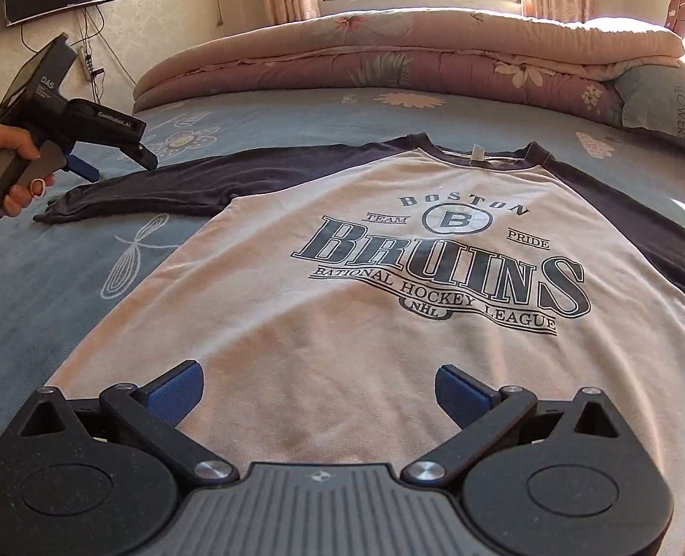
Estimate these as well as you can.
Report the depth value at the surface at (103, 45). Answer: It's about 1291mm away.
What's the camera depth reading for the surface at (35, 123)? Answer: It's roughly 215mm from the lens.
depth of the surface at (335, 338) Answer: The depth is 206mm.
Estimate how far from the lens the surface at (100, 295) is. Answer: That's 265mm.
Report the depth value at the surface at (464, 245). Answer: About 265mm.
distance camera the surface at (460, 444) Answer: 65mm from the camera.
